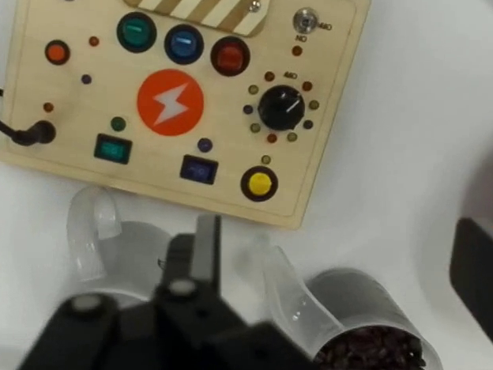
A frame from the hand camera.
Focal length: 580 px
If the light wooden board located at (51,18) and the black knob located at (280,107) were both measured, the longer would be the light wooden board.
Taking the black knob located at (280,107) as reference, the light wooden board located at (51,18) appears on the left side in the photo.
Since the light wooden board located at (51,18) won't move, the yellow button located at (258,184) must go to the left in the image to meet it.
